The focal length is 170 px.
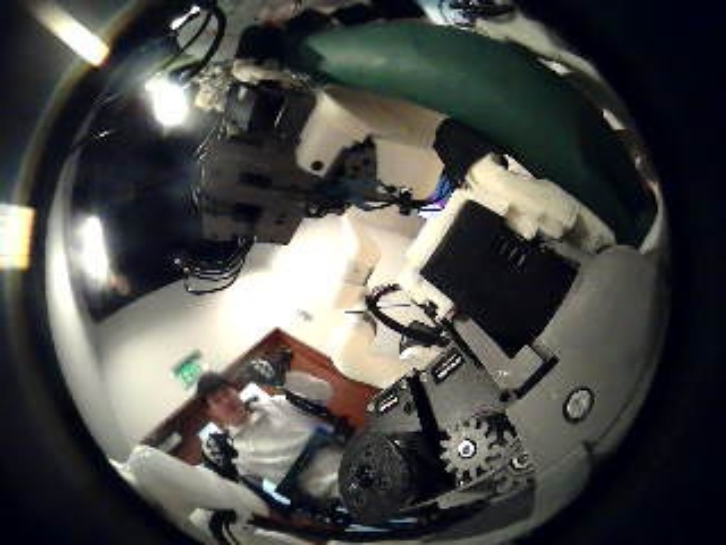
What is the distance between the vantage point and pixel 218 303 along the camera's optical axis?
157.5 centimetres

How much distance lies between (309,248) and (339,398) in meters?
1.98

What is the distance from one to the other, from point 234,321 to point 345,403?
1.34 meters

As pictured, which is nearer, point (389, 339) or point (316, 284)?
point (389, 339)

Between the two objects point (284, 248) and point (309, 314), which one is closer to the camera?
point (309, 314)

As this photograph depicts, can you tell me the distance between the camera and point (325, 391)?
24.61 inches

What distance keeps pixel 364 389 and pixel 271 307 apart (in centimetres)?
131.5

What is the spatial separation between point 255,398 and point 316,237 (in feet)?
7.55

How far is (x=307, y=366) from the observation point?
4.662 feet

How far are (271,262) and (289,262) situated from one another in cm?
29.6

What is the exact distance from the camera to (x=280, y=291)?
2.05 metres

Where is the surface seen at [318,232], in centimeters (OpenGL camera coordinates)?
(-62.4, 57.5, -266.9)

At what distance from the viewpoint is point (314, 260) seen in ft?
7.91

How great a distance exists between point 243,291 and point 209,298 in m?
0.43

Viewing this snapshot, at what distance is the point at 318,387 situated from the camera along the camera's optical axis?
0.61m

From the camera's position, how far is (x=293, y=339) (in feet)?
5.13

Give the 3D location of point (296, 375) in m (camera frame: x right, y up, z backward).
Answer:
(-0.228, -0.395, -0.546)

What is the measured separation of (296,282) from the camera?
223.2 cm

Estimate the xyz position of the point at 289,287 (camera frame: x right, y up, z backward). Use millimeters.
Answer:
(-900, -243, -2151)

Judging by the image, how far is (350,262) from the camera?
37.9 cm

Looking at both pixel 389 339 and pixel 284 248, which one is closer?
pixel 389 339
